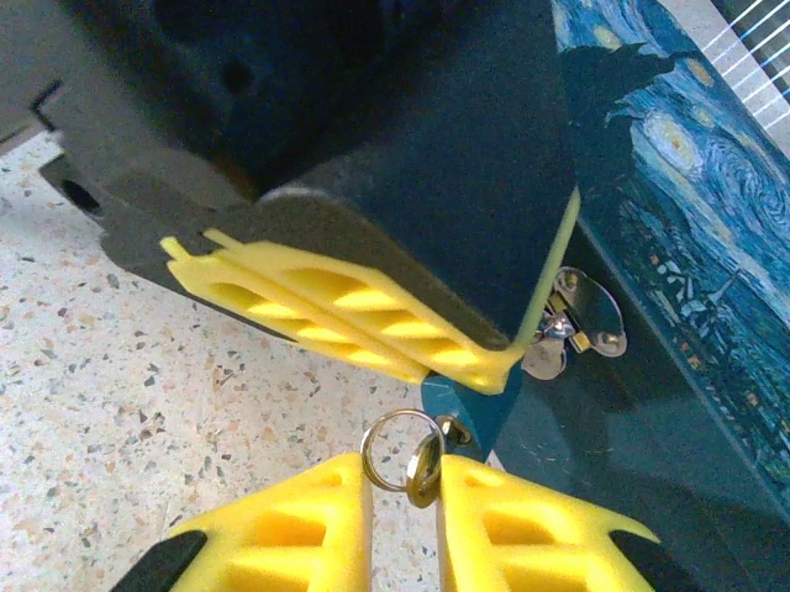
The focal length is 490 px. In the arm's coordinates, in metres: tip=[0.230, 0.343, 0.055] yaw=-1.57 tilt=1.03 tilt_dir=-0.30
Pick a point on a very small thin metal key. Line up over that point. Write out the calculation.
Very small thin metal key: at (424, 475)
Where the gripper would land: (397, 482)
Gap right in the image ≈ 0.005 m
Gap up in the image ≈ 0.002 m
Image right, in the arm's axes = (cos(yaw), sin(yaw)) = (cos(-1.57), sin(-1.57)) = (0.001, -1.000)
Image up, in the arm's axes = (-sin(yaw), cos(yaw)) = (1.000, 0.001)
Move = gap right × image right + gap up × image up = 0.005 × (0.001, -1.000) + 0.002 × (1.000, 0.001) = (0.002, -0.005) m
New position = tip + move = (0.230, 0.343) + (0.002, -0.005) = (0.232, 0.338) m
Length of the move = √(0.002² + (-0.005)²) = 0.005 m
Lined up already (within 0.02 m)? 0.005 < 0.02, so yes
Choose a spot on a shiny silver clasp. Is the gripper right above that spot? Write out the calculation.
Shiny silver clasp: at (586, 308)
Where the gripper would land: (397, 482)
Gap right in the image ≈ 0.038 m
Gap up in the image ≈ 0.037 m
Image right, in the arm's axes = (cos(yaw), sin(yaw)) = (cos(-1.57), sin(-1.57)) = (0.001, -1.000)
Image up, in the arm's axes = (-sin(yaw), cos(yaw)) = (1.000, 0.001)
Move = gap right × image right + gap up × image up = 0.038 × (0.001, -1.000) + 0.037 × (1.000, 0.001) = (0.037, -0.038) m
New position = tip + move = (0.230, 0.343) + (0.037, -0.038) = (0.267, 0.305) m
Length of the move = √(0.037² + (-0.038)²) = 0.053 m
Lined up (within 0.02 m)? 0.053 ≥ 0.02, so no
